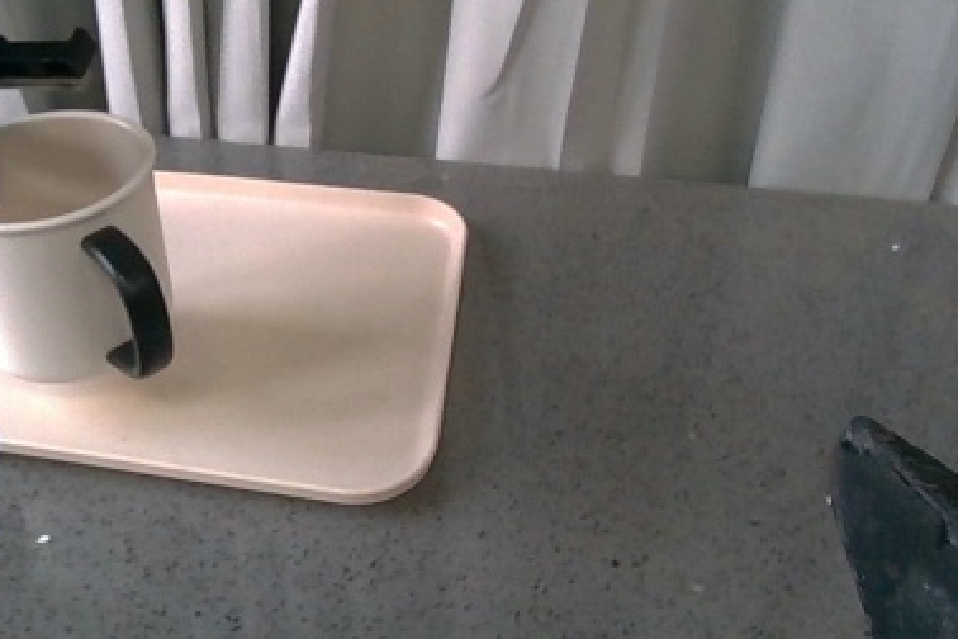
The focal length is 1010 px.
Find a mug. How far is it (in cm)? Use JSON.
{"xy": [64, 267], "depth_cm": 38.8}
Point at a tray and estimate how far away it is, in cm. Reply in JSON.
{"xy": [300, 389], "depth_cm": 46.2}
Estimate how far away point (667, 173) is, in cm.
62.9
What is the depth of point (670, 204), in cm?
59.9
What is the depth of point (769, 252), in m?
0.554
